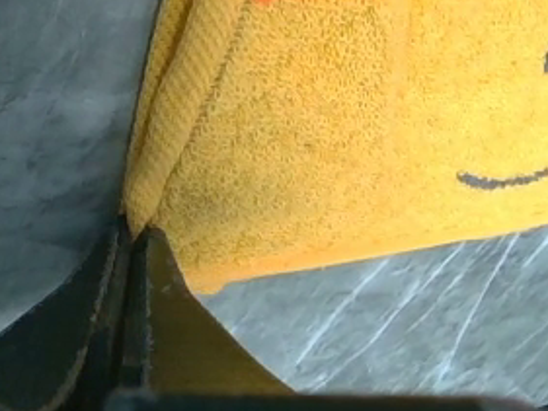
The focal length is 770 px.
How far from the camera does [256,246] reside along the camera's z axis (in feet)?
0.560

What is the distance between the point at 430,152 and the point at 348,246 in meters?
0.030

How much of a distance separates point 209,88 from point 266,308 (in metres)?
0.082

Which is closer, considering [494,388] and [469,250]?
[469,250]

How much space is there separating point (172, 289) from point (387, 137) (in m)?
0.080

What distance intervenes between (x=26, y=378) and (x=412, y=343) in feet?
0.668

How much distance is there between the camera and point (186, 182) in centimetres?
14.5

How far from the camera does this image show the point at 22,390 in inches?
2.77

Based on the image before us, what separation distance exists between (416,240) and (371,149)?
4.9cm

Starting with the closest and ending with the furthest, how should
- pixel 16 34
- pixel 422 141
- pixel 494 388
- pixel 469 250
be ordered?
pixel 16 34, pixel 422 141, pixel 469 250, pixel 494 388

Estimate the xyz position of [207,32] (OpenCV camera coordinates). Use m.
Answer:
(-0.011, -0.029, 0.125)

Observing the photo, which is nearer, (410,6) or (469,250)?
(410,6)

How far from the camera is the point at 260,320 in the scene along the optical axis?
200mm

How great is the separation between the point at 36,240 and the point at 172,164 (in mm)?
29

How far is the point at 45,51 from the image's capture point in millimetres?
115

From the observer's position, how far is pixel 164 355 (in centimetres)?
8.5

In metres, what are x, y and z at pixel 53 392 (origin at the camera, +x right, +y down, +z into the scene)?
(-0.020, 0.017, 0.069)

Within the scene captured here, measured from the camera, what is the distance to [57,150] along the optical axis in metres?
0.128

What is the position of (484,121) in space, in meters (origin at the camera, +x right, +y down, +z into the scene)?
(0.050, -0.021, 0.193)

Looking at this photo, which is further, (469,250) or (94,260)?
(469,250)

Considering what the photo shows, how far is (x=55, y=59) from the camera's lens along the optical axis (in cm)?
11.7

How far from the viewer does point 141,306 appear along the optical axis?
10.1cm

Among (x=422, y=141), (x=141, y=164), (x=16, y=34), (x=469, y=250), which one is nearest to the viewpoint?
(x=16, y=34)
